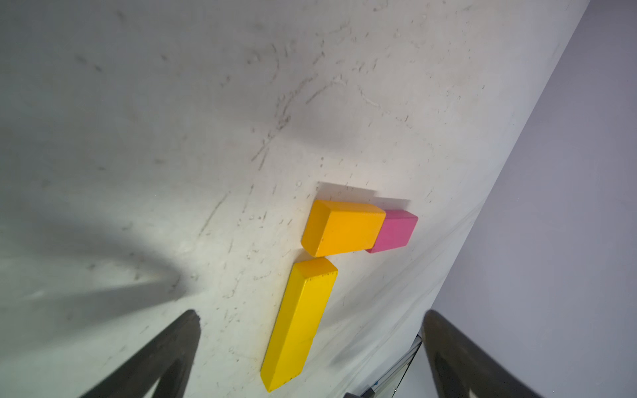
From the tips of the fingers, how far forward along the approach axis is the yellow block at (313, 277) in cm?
approx. 3.7cm
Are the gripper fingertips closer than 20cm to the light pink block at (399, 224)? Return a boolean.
true
